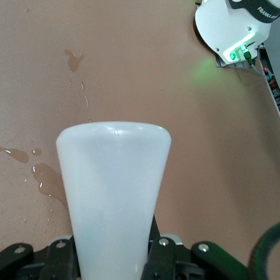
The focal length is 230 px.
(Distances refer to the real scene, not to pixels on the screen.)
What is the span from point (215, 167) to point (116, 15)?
1.163 ft

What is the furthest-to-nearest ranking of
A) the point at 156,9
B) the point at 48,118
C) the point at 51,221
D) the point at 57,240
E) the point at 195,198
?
the point at 156,9 > the point at 195,198 > the point at 48,118 > the point at 51,221 > the point at 57,240

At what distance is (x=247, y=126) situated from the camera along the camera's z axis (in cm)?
54.8

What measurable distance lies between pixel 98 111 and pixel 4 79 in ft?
0.448

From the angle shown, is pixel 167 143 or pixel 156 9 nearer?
pixel 167 143

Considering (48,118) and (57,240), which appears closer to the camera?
(57,240)

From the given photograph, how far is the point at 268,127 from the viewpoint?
592mm

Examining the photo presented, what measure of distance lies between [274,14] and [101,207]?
0.531 meters

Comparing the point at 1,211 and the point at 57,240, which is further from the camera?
the point at 1,211

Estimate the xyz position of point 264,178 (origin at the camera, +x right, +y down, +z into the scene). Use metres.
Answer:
(0.287, 0.090, 0.521)

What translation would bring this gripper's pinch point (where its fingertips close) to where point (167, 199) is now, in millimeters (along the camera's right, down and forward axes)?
(60, 39, 211)

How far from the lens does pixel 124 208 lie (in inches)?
4.59

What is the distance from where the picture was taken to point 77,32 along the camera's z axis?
37.9 cm

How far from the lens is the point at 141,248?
0.381 feet

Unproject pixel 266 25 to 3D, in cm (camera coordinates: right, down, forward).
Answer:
(26.9, -24.3, 48.0)

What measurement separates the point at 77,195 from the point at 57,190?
0.191 m

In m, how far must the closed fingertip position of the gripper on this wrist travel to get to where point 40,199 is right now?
0.162

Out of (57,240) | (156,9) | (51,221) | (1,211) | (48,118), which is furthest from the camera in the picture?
(156,9)

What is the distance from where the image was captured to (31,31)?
1.110 ft

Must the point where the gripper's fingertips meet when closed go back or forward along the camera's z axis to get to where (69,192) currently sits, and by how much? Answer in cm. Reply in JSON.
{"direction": "back", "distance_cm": 3.7}

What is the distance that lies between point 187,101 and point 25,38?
12.14 inches

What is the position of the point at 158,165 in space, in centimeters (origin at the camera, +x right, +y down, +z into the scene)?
(1.0, 1.5, 12.9)

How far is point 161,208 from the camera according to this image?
14.34 inches

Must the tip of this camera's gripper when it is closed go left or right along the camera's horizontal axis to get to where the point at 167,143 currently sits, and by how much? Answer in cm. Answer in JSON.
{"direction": "right", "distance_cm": 3.1}

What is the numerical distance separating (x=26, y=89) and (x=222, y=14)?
1.428 feet

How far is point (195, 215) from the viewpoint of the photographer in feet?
1.293

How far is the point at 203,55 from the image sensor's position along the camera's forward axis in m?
0.540
